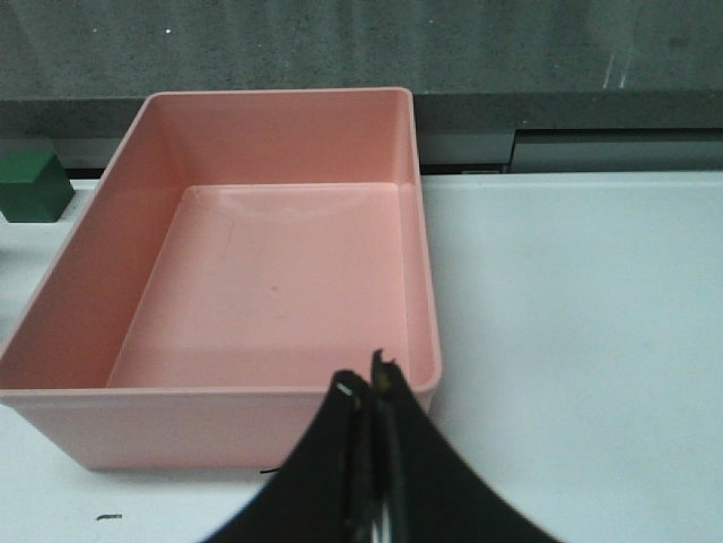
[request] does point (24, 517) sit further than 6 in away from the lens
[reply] yes
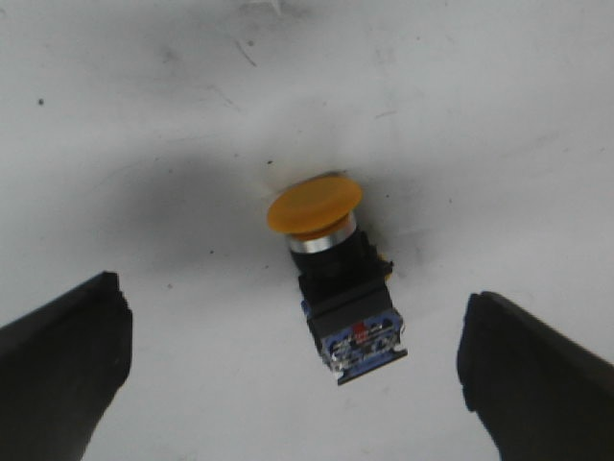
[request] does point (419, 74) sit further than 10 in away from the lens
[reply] no
